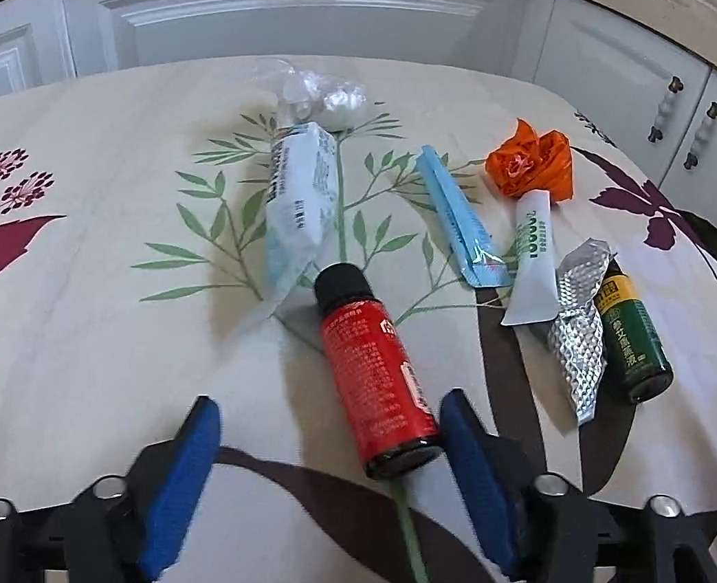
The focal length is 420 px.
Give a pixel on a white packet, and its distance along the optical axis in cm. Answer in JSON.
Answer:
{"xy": [298, 201], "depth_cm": 14.8}

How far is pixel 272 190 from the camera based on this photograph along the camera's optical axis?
16.0cm

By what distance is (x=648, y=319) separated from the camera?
0.14 meters

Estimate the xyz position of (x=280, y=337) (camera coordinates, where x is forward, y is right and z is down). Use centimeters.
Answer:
(14.5, -2.7, 1.6)

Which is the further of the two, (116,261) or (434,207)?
(434,207)

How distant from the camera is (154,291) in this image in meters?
0.15

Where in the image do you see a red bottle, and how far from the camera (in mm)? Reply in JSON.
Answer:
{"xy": [372, 378], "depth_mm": 116}

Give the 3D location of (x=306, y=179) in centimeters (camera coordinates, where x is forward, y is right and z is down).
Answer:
(16.2, -2.0, -4.4)

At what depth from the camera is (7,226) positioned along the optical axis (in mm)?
170

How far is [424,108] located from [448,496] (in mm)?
274

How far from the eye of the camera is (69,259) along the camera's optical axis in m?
0.16

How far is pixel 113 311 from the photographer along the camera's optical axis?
0.14m

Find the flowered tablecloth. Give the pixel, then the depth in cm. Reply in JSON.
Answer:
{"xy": [47, 329], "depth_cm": 13.3}

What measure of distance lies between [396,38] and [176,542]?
2.451 feet

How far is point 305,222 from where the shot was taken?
0.14 m

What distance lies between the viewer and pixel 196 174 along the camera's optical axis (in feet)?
0.68

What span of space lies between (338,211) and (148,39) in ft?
1.68

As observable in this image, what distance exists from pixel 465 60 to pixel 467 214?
68.2cm

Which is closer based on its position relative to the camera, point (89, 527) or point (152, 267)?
point (89, 527)

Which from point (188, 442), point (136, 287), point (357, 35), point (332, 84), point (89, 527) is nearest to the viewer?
point (89, 527)
